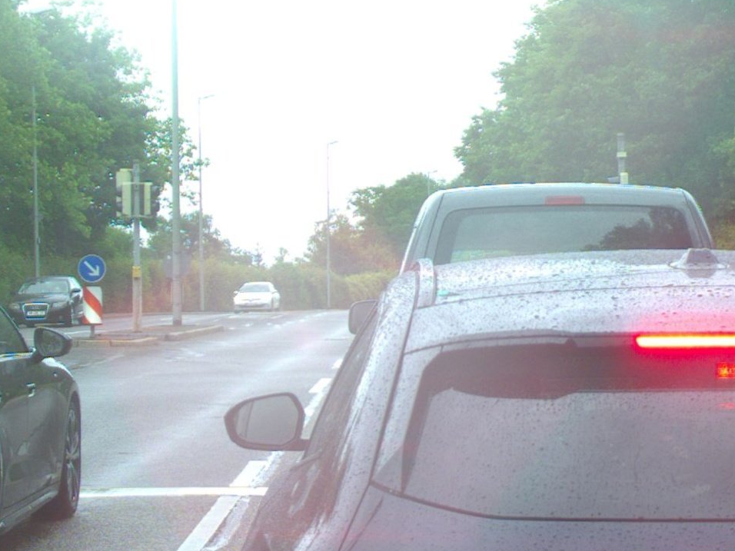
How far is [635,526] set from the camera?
4169mm

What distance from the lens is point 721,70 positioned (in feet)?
211

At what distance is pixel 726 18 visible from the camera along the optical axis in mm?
64745

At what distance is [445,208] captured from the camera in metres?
11.8
